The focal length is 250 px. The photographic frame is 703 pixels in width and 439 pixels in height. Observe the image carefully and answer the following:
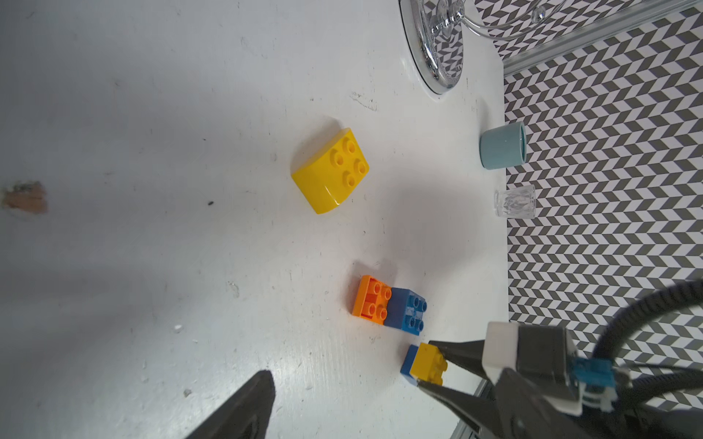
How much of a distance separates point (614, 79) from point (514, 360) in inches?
29.99

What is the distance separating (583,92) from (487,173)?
0.35 m

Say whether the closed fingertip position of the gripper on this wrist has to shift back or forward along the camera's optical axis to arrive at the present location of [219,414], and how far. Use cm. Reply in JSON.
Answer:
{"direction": "back", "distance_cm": 2.6}

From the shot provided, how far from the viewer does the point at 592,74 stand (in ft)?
1.96

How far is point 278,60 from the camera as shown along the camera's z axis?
0.531 ft

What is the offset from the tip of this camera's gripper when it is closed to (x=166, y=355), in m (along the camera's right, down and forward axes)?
(-0.095, 0.003, 0.020)

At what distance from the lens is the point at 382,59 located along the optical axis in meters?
0.25

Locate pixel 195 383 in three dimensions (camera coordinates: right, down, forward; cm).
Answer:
(-8.8, 7.1, 12.4)

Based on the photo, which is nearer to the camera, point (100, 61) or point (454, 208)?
point (100, 61)

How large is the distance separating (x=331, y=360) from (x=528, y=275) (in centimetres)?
70.6

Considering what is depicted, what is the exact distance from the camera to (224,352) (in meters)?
0.13

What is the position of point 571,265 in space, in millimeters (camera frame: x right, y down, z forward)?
(526, 78, 645)

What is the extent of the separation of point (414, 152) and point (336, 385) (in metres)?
0.24

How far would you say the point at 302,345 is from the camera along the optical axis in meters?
0.17

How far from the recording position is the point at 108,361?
101mm

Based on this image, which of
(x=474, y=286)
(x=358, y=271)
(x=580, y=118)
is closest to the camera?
(x=358, y=271)

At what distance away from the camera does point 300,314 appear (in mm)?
173

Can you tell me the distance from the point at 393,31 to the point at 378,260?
0.23 metres

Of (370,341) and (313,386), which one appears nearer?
(313,386)

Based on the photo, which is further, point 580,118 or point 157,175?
point 580,118

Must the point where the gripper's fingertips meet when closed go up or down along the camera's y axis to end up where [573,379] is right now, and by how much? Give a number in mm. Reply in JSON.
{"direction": "down", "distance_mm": 25}

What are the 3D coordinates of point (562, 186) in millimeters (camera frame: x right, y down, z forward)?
(505, -117, 647)

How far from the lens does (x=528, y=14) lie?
54.1cm

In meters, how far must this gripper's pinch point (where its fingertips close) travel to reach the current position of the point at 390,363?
0.18

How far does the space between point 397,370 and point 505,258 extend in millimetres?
519

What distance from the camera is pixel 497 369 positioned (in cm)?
15.0

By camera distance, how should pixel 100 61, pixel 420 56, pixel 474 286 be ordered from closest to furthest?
pixel 100 61
pixel 420 56
pixel 474 286
